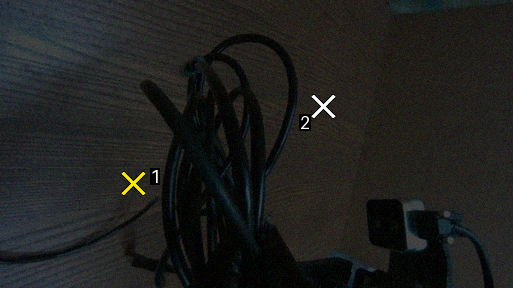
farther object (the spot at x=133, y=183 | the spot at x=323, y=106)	spot at x=323, y=106
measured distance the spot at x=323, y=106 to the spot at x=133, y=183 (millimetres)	445
